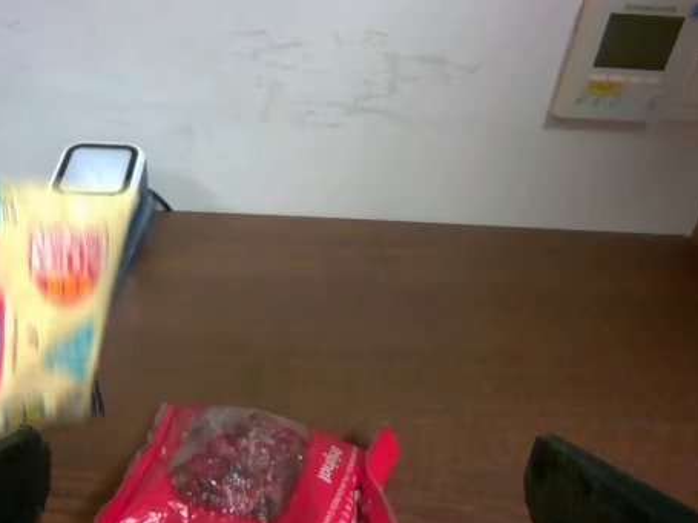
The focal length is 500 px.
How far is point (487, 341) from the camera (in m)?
0.42
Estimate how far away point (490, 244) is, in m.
0.59
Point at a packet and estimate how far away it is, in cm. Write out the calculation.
Pixel: (244, 483)
Edges: (125, 478), (373, 478)
Apparent size = 373 - 125 = 248 px
Real size ≈ 12.5 cm
Depth = focal length × real size / apparent size = 500 × 12.5 / 248 = 25.2 cm
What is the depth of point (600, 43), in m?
0.52
